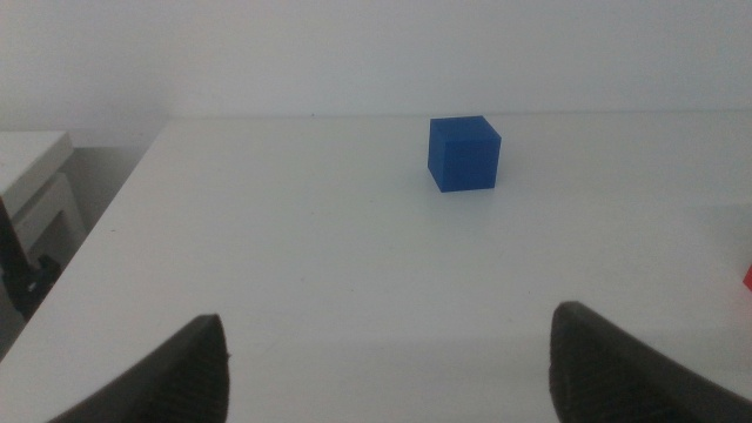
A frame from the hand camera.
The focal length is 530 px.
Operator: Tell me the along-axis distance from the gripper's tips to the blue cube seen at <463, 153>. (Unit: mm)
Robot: 350
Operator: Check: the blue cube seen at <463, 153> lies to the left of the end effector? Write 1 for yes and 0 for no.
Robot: 0
